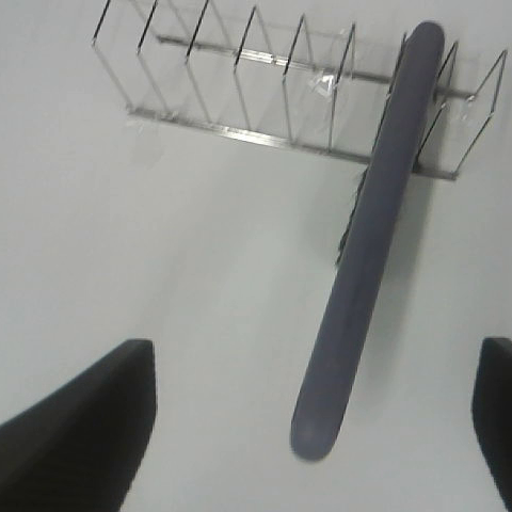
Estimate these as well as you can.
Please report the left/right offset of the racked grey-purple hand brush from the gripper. Approximately 0.039 metres right.
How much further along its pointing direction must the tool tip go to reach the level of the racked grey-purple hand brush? It's 0.209 metres.
